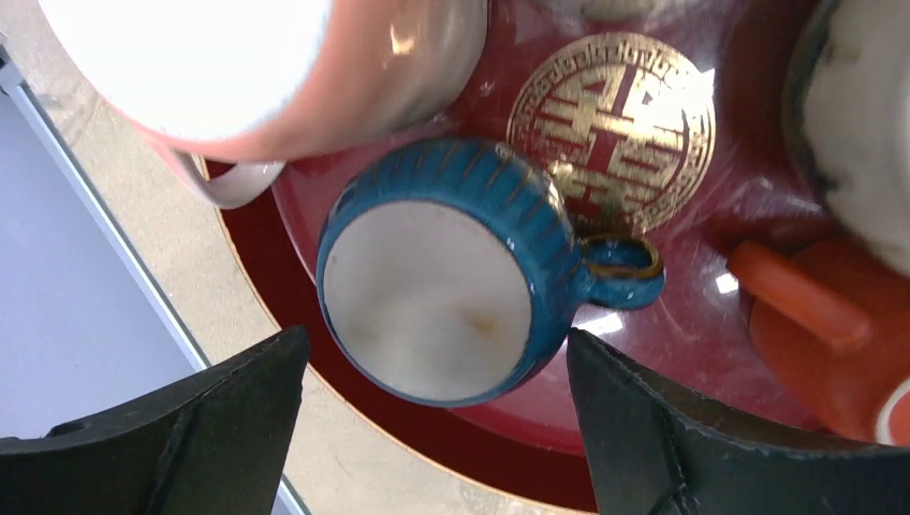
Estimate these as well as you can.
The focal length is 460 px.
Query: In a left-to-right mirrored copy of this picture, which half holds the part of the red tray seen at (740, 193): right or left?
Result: left
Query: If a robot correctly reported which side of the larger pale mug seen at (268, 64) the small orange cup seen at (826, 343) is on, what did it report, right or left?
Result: right
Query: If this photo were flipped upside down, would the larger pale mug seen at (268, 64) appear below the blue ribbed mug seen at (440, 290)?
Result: yes
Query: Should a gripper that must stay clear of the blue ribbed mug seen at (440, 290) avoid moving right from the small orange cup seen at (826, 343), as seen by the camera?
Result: no
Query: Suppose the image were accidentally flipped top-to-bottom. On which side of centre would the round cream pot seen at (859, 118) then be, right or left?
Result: right
